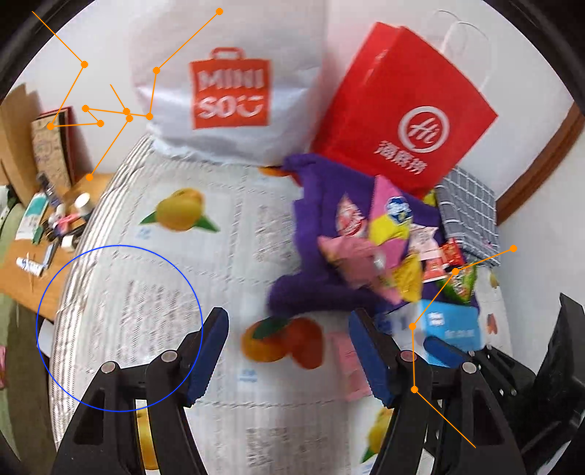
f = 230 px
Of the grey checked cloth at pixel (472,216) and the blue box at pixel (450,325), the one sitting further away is the grey checked cloth.
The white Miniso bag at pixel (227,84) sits 0.19 metres from the camera.
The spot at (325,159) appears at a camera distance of 0.31 metres.
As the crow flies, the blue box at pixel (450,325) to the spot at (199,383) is 0.26 metres.
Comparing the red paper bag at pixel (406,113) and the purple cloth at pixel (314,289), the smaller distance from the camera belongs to the purple cloth.
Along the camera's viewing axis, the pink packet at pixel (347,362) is 0.20 metres out.
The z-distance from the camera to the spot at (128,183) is 0.22 metres.
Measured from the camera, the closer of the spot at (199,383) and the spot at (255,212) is the spot at (199,383).
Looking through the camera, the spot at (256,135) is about 0.24 metres away.
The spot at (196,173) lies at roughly 0.26 metres from the camera.
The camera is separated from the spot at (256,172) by 0.30 metres.
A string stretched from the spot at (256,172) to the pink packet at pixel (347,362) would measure 0.27 metres.
